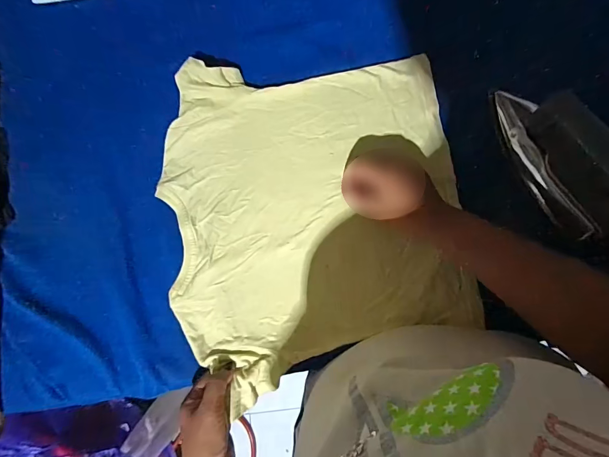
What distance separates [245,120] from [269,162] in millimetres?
61

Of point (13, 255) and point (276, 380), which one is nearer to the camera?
point (276, 380)

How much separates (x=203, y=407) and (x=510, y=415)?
320mm

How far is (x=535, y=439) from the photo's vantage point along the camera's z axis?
153 mm

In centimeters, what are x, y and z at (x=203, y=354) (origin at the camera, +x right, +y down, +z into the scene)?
(-12.1, 15.2, 43.9)

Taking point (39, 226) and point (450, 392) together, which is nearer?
point (450, 392)

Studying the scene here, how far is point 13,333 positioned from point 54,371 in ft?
0.255

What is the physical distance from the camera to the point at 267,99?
0.439 m

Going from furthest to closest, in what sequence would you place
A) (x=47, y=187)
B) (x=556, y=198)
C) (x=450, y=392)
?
(x=47, y=187) > (x=556, y=198) > (x=450, y=392)

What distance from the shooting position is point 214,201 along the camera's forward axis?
458 mm

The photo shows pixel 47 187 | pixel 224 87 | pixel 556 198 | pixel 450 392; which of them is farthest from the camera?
pixel 47 187

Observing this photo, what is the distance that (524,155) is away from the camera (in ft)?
1.318

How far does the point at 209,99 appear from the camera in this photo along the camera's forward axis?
0.456 m

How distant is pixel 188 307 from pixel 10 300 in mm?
245

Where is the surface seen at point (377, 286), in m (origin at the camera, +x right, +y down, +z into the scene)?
(0.086, 0.068, 0.407)

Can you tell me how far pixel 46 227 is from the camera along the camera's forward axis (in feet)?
1.642

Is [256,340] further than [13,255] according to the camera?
No

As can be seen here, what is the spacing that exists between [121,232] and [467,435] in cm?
46.1

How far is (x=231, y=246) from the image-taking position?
1.480ft

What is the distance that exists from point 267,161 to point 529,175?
317 mm

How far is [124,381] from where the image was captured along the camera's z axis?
0.465 metres

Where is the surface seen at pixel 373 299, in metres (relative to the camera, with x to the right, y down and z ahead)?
(0.081, 0.082, 0.407)

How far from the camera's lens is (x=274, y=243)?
0.437 m
